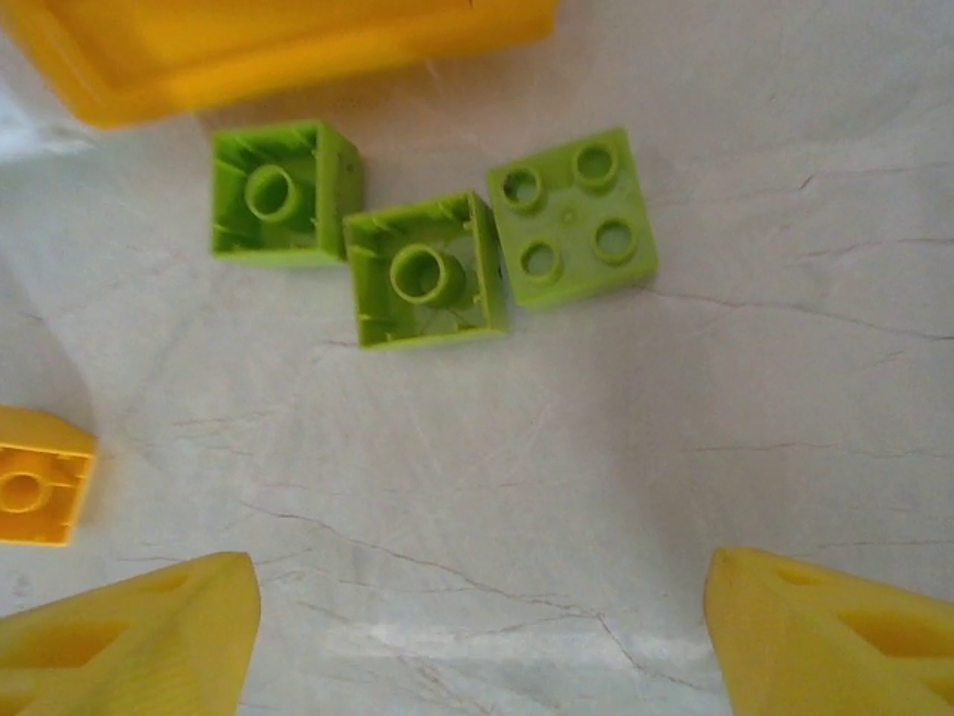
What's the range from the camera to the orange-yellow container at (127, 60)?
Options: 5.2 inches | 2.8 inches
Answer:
5.2 inches
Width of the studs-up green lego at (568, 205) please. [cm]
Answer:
3.1 centimetres
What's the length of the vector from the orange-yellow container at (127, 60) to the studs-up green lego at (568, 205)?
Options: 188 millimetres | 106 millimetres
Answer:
106 millimetres
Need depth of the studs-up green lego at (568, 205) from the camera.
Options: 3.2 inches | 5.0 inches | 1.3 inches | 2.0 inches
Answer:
5.0 inches
